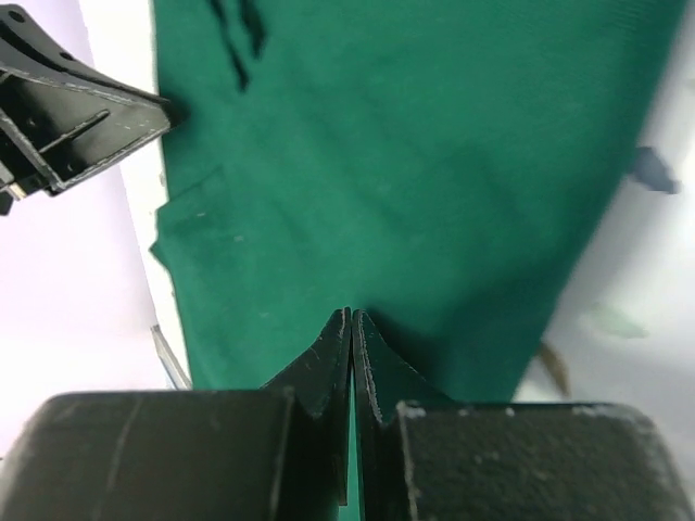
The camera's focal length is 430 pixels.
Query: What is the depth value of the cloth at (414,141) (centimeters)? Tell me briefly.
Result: About 11.9 cm.
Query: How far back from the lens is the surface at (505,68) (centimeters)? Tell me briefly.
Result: Around 9.5 cm.
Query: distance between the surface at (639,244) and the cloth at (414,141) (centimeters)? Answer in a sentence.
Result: I get 6.1 cm.
